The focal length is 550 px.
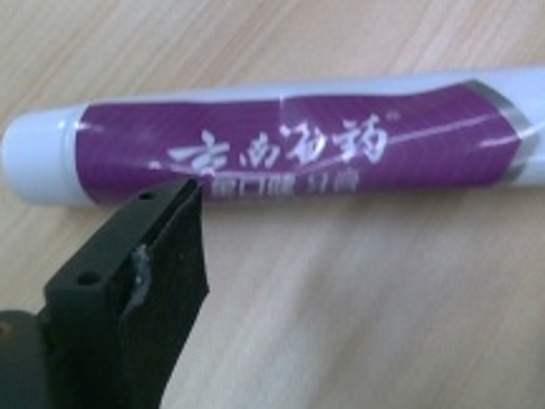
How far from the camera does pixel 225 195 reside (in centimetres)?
14.0

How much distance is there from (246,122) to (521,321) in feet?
0.283

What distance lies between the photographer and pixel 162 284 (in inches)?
3.28

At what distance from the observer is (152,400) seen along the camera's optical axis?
0.079 m

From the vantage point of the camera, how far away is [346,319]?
14.7cm

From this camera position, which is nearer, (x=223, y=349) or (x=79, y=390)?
(x=79, y=390)

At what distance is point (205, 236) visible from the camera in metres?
0.163

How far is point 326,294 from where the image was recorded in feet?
0.492

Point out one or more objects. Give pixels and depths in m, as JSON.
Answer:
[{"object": "purple-and-white toothpaste tube", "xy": [402, 140], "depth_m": 0.126}]

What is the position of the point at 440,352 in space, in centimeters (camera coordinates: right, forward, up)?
(4.3, 13.9, -3.8)

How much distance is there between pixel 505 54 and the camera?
0.493 ft

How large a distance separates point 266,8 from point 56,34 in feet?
0.246

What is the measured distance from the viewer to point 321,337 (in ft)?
0.485

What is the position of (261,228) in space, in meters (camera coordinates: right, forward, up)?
(-0.003, 0.159, -0.007)

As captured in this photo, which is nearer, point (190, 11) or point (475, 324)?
point (475, 324)

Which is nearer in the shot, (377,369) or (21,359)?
(21,359)

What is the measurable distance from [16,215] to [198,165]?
76 millimetres
